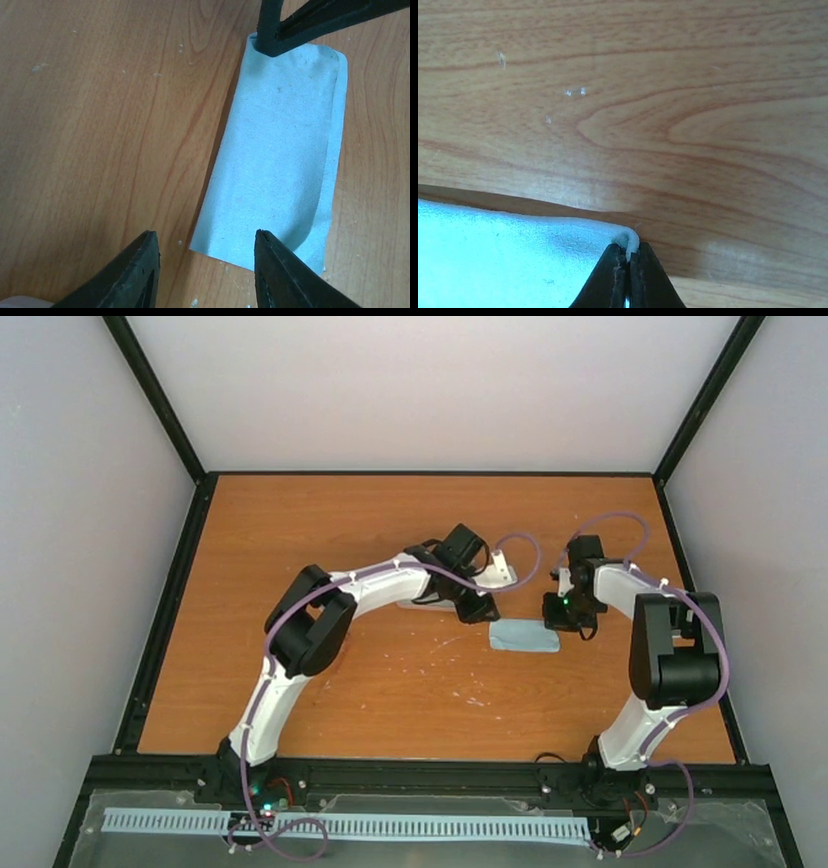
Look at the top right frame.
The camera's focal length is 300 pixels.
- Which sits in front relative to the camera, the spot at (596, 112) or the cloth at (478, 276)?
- The spot at (596, 112).
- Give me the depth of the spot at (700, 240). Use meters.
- 0.091 m.
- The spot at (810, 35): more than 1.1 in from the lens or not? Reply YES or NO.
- YES.
